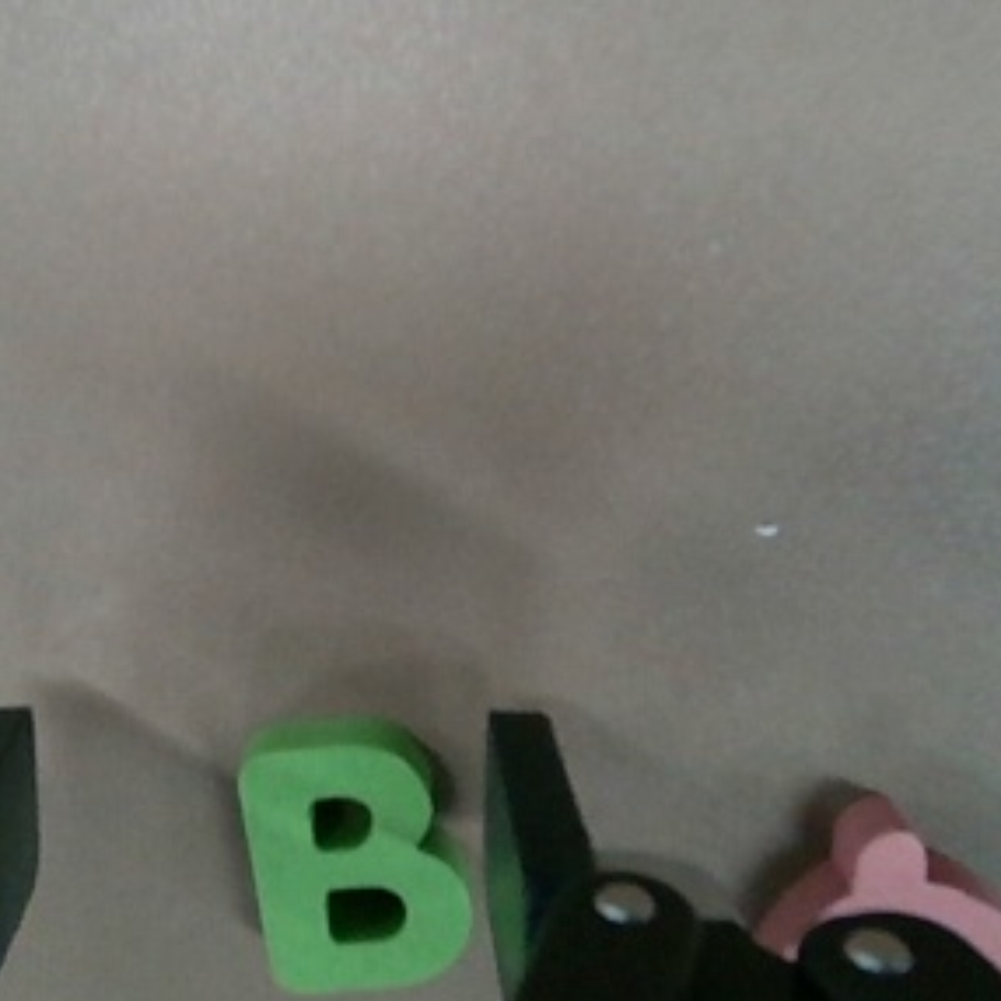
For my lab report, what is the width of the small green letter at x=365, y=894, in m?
Just about 0.023 metres.
